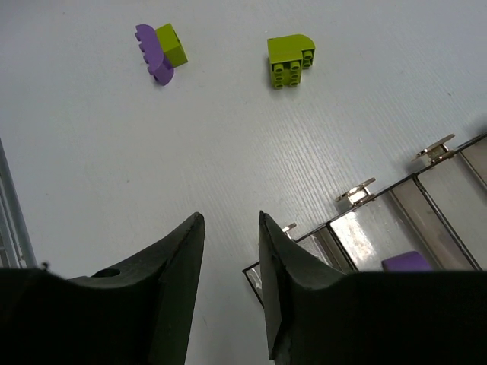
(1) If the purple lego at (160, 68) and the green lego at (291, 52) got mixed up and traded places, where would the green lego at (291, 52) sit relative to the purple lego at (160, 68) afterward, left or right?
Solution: left
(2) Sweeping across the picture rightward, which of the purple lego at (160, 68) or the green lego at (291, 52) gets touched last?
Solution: the green lego
